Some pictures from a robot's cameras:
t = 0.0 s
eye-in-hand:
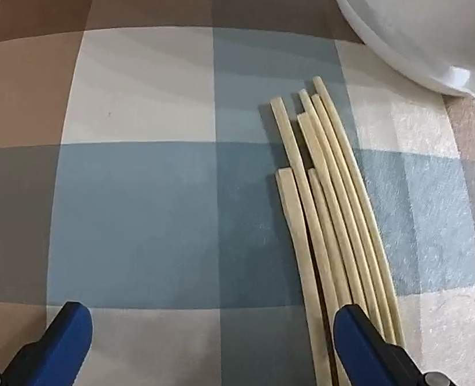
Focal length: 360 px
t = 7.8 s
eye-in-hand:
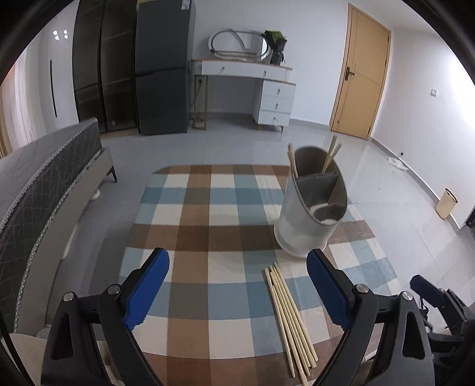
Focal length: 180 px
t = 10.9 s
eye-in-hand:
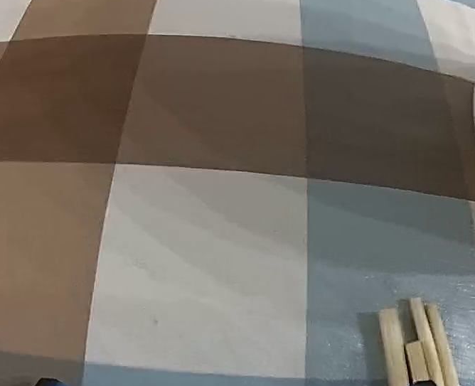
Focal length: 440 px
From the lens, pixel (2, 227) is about 127 mm away.
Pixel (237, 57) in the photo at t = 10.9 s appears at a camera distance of 166 mm.
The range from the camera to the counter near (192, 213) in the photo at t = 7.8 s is 391 mm.
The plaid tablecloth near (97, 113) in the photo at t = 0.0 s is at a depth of 135 mm.
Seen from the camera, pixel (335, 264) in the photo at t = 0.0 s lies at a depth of 127 mm.
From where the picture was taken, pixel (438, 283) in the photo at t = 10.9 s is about 129 mm away.
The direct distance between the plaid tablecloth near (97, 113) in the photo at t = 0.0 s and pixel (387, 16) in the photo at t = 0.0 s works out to 137 mm.
